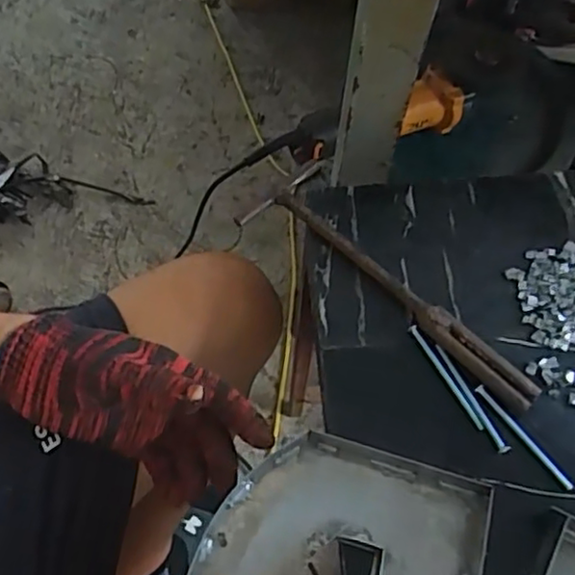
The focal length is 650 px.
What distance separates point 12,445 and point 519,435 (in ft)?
1.093

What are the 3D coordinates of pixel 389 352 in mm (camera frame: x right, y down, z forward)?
(66, 42, 430)

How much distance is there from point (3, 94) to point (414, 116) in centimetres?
88.1

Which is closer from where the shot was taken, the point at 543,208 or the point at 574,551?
the point at 574,551

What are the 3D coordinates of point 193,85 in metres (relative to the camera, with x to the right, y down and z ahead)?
(-0.194, -0.408, 1.289)

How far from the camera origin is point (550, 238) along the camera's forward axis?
46.2cm

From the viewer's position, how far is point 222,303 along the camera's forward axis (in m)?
0.488

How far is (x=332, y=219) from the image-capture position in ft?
1.526

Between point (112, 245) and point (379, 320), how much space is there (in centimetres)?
78.7

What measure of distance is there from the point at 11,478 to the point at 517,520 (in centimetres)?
32.5

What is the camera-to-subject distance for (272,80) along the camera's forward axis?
1285 millimetres

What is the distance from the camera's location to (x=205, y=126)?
125.0cm

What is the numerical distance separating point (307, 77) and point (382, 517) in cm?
103.2

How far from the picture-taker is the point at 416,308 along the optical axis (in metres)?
0.431

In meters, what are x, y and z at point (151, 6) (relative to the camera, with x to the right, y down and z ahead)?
(-0.296, -0.605, 1.370)

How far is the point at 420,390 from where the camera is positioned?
1.367ft

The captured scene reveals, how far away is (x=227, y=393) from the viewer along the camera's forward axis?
1.395 feet

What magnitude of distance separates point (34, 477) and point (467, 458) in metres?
0.287

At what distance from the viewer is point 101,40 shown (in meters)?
1.315
